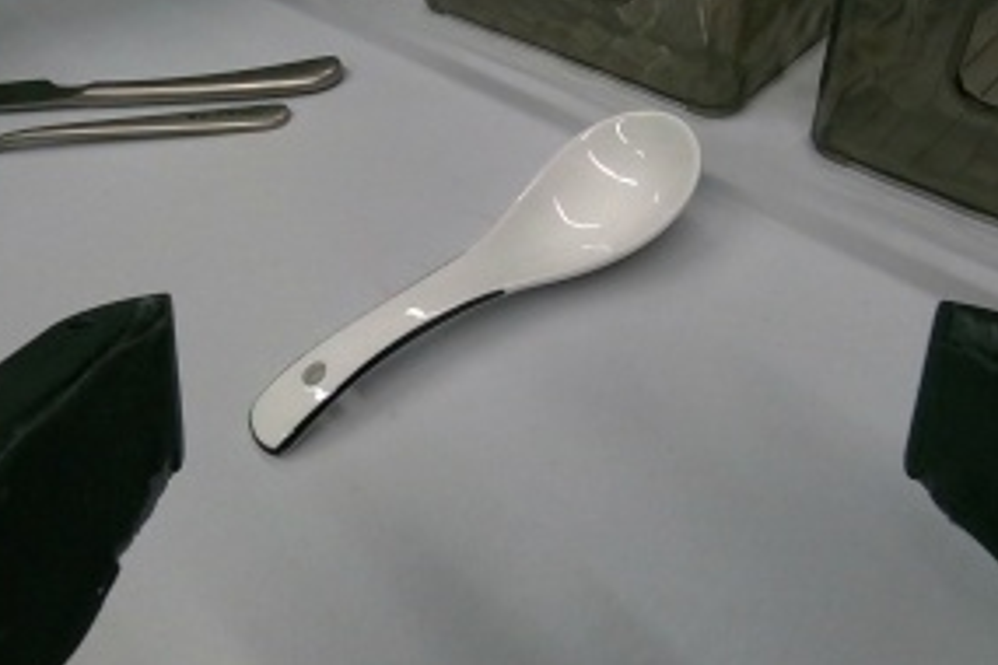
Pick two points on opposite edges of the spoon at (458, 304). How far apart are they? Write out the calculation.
True size: about 13.4 cm
Edge pixels: (267, 448), (687, 133)
Size in pixels = sqrt((687 - 267)^2 + (448 - 133)^2) = 525 px
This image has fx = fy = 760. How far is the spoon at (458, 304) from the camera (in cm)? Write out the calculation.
Distance = focal length * true size / size in pixels = 760 * 13.4 / 525 = 19.4 cm
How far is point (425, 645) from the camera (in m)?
0.142
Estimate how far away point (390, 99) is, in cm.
27.6
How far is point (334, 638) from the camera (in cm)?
14.6
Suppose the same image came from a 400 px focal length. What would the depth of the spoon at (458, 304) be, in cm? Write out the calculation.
Distance = focal length * true size / size in pixels = 400 * 13.4 / 525 = 10.2 cm
